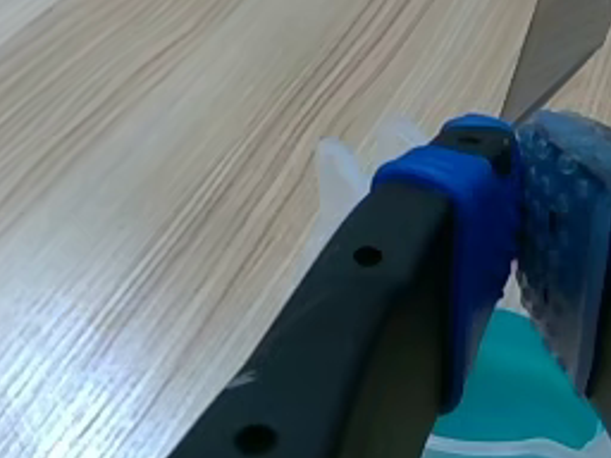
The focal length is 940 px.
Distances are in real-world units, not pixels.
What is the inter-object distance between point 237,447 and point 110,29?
1.359 feet

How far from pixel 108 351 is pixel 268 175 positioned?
9.8cm

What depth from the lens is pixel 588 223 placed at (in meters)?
0.10

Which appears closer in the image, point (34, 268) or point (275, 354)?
point (275, 354)

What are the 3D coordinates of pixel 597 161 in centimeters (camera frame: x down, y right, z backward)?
(-0.7, 3.3, -10.2)

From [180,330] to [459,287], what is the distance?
243 millimetres

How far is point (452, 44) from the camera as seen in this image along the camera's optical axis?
0.45m

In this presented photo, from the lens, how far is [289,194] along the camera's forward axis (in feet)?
1.26

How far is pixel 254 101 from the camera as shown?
42.3 cm

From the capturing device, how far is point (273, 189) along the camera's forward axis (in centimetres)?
38.5

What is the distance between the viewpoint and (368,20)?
1.528 ft

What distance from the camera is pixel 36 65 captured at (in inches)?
17.37

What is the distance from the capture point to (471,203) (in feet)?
0.34

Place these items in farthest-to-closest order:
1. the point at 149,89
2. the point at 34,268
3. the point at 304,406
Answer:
1. the point at 149,89
2. the point at 34,268
3. the point at 304,406

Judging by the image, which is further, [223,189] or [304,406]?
[223,189]

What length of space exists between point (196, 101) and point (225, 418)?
360 millimetres

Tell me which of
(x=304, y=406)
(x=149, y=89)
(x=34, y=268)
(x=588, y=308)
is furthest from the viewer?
(x=149, y=89)

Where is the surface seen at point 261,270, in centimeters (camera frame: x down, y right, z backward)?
(1.5, -1.5, -35.7)

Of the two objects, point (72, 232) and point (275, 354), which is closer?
point (275, 354)

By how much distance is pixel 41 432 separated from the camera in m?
0.32

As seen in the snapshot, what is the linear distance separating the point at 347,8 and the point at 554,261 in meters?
0.38

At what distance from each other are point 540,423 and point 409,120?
0.17 m

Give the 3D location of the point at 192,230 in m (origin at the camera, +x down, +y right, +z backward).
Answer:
(0.000, -0.042, -0.372)
